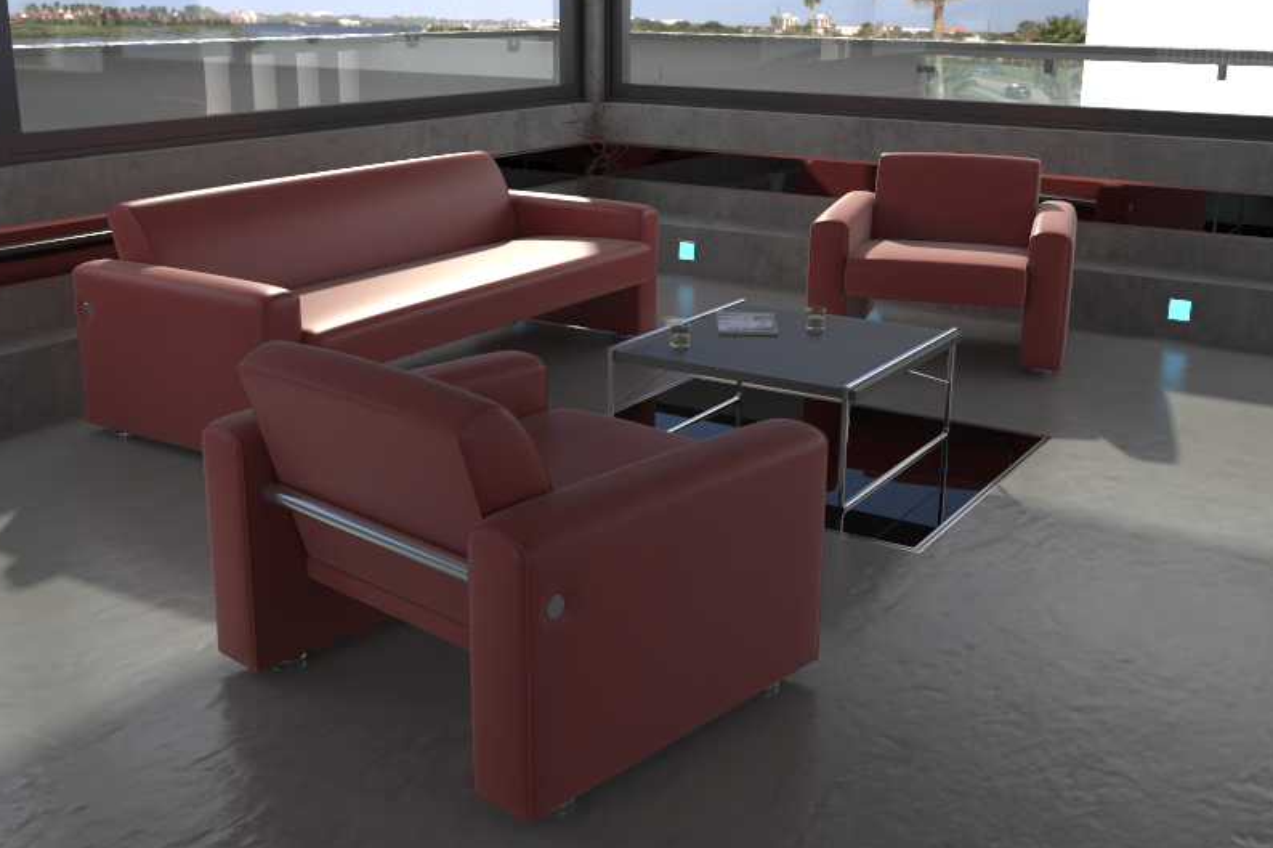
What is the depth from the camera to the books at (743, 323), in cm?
555.9
